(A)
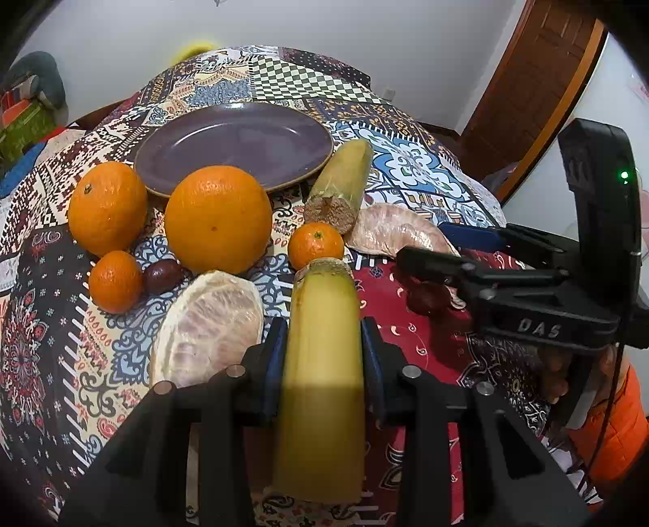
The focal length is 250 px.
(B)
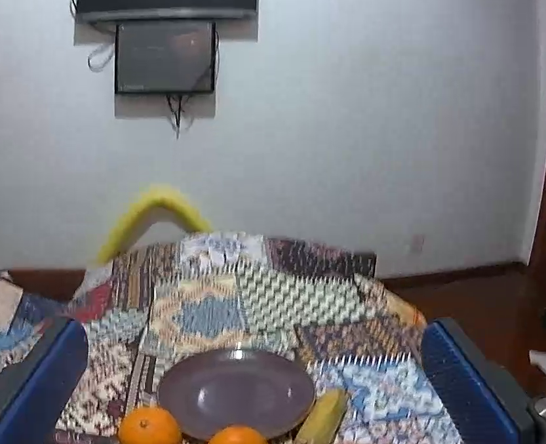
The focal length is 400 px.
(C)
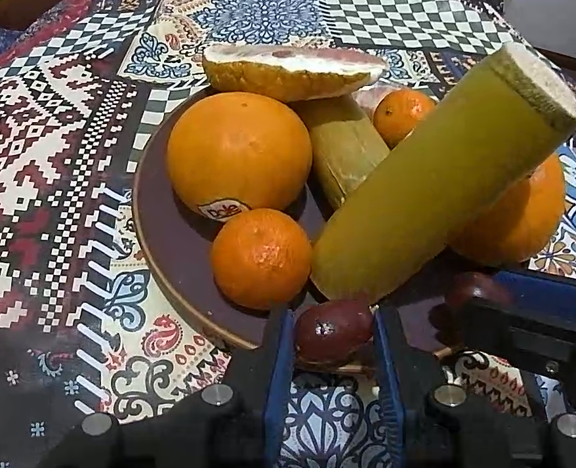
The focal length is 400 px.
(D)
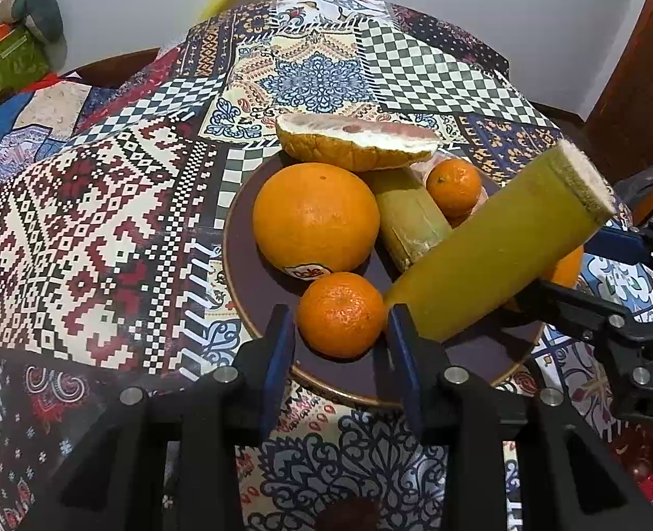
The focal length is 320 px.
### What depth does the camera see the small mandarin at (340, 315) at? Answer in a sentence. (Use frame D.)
It's about 0.130 m away.

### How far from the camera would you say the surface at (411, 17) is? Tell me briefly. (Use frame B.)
1.641 m, roughly.

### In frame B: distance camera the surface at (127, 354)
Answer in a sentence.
That's 0.542 m.

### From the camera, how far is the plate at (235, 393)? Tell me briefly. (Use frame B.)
Somewhere near 0.483 m.

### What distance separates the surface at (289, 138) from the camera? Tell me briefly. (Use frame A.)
Roughly 0.235 m from the viewpoint.

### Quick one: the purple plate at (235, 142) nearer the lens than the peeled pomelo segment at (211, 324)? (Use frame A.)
No.

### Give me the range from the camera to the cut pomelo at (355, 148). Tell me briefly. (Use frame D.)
About 0.155 m.

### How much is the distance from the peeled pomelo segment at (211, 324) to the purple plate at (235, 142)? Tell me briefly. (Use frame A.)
~0.196 m

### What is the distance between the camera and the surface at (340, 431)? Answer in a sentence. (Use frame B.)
It's about 0.415 m away.

